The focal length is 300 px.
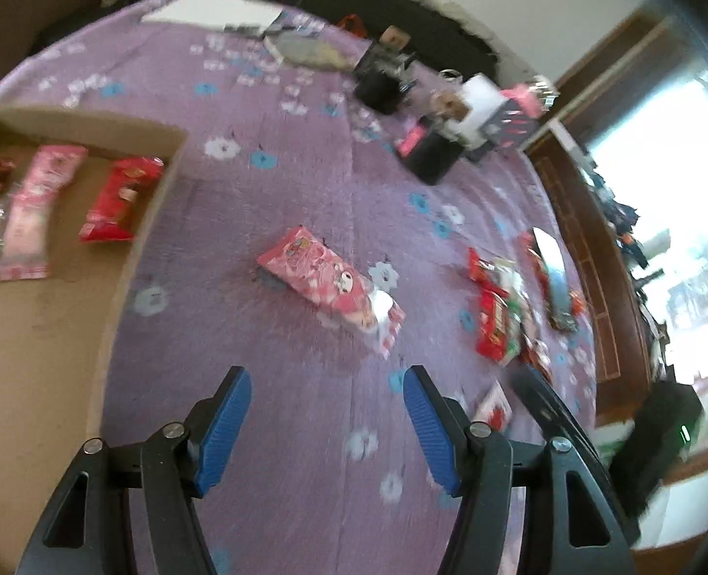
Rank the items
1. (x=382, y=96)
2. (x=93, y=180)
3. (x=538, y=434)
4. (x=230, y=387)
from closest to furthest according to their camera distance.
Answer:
(x=230, y=387) < (x=93, y=180) < (x=538, y=434) < (x=382, y=96)

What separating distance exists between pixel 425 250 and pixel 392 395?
0.125m

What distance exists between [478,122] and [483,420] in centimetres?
35.5

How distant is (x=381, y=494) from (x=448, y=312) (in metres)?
0.145

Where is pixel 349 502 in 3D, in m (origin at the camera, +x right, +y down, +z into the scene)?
(0.000, 0.120, 0.135)

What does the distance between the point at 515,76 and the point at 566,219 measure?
0.967 meters

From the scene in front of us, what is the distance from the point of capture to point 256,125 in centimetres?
20.6

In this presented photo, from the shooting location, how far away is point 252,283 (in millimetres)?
159

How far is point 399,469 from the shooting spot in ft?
0.519

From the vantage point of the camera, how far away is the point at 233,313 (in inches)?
5.79

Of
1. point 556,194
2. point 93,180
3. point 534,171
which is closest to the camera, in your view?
point 93,180

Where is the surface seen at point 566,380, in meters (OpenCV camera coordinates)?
(0.291, 0.121, 0.313)

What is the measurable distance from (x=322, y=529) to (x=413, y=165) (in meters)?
0.300

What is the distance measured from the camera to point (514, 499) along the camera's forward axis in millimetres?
195

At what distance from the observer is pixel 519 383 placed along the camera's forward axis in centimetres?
16.2

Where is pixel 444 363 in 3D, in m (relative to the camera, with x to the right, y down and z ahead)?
(0.067, 0.055, 0.208)

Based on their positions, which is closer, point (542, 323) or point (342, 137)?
point (342, 137)

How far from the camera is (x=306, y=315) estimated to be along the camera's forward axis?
16.8 centimetres

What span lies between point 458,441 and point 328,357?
10.3cm

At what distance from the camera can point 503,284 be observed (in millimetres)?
268

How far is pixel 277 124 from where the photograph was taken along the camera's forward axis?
0.217 m

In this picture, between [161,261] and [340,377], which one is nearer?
[161,261]
